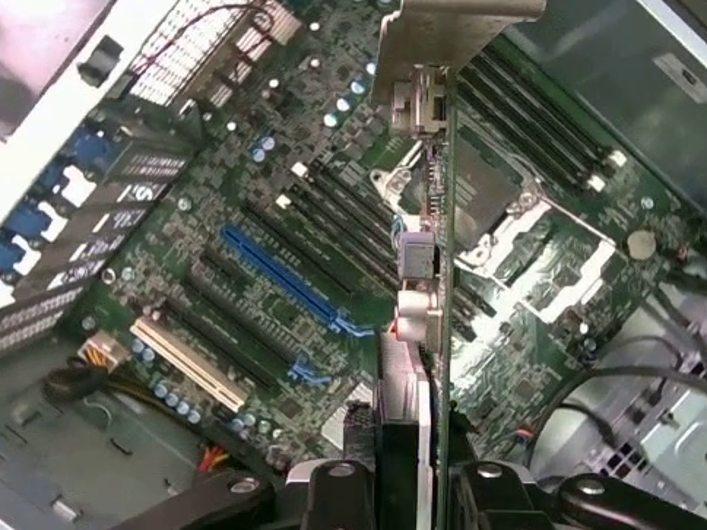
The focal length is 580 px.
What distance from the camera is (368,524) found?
3.51 inches

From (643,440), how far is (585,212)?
0.143 metres

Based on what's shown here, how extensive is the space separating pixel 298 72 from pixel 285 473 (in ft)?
0.858

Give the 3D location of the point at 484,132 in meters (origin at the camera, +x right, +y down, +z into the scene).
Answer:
(0.083, -0.085, 0.360)

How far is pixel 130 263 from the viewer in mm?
376

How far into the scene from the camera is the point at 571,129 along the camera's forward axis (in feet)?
1.172

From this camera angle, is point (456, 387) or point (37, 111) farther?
point (456, 387)

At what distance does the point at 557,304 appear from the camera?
33.0 centimetres

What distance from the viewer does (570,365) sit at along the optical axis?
1.259ft

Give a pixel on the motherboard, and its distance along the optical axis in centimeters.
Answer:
(276, 229), 36.6 centimeters

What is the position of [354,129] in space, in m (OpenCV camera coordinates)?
(0.001, -0.086, 0.362)

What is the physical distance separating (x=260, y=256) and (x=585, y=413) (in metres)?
0.249

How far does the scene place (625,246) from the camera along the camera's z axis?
1.206 feet

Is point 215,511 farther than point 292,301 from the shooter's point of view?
No

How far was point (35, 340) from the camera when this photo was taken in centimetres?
35.6

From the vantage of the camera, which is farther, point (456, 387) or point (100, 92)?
point (456, 387)

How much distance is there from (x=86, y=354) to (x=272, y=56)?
215 millimetres

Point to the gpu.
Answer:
(425, 244)

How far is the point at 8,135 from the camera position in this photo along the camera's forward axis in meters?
0.383
